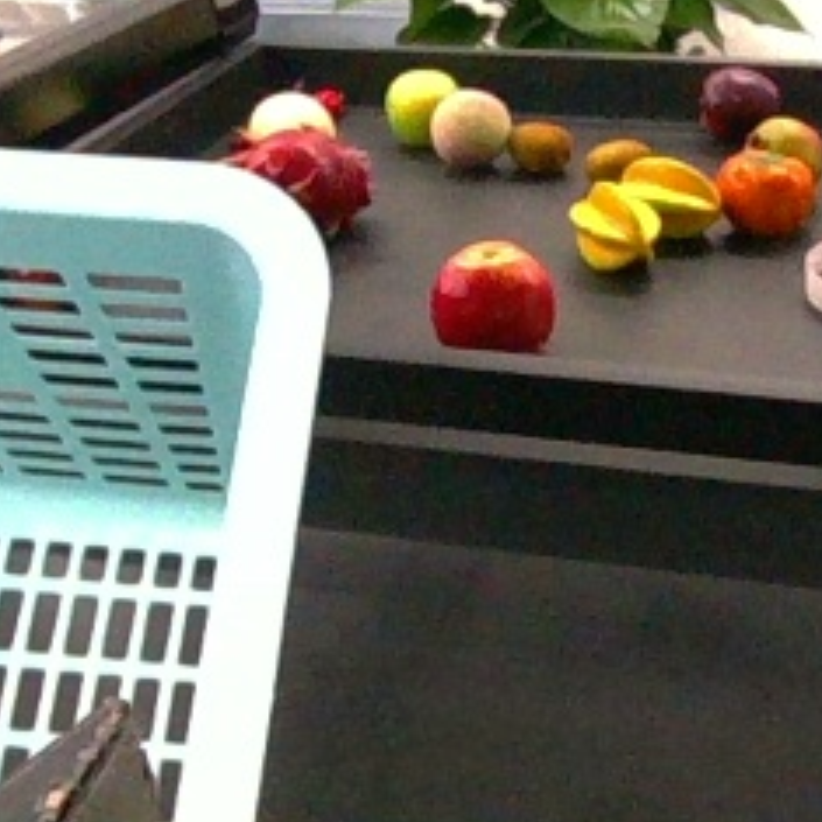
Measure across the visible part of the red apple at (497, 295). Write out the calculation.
Real size ≈ 9.2 cm
Edges: (431, 295), (554, 295)
Apparent size = 554 - 431 = 123 px
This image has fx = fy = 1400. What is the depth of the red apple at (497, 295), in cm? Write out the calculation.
Distance from the camera = focal length * real size / apparent size = 1400 * 9.2 / 123 = 104.7 cm
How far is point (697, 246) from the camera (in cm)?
123.7
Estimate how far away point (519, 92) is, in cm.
156.7
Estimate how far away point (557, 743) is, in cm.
70.1
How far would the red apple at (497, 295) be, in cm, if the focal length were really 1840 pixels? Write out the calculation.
Distance from the camera = focal length * real size / apparent size = 1840 * 9.2 / 123 = 137.6 cm
